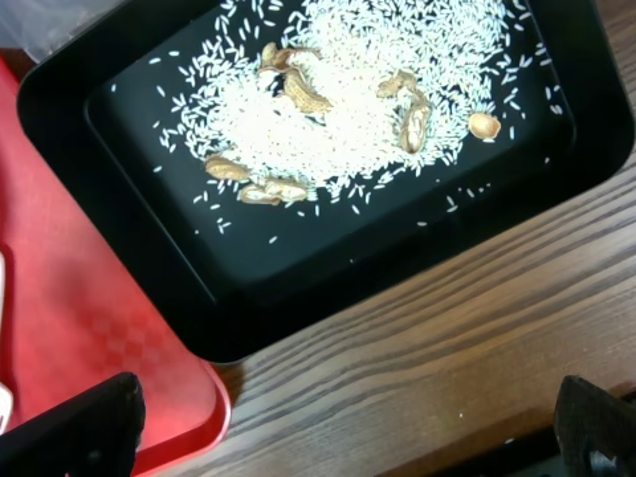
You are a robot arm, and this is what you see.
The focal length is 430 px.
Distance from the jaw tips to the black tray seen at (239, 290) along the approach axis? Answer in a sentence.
The forward offset of the black tray seen at (239, 290) from the gripper's fingertips along the tool axis is 17.1 cm.

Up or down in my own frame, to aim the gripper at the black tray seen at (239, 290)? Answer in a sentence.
For pointing at the black tray seen at (239, 290), the required vertical shift in the gripper's frame is down.

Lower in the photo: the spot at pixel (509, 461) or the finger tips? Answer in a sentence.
In the photo, the spot at pixel (509, 461) appears lower than the finger tips.

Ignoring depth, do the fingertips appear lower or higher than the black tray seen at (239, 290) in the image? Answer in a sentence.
In the image, the fingertips appear lower than the black tray seen at (239, 290).

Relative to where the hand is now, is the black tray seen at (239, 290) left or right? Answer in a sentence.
Relative to my fingers, the black tray seen at (239, 290) is on my left.

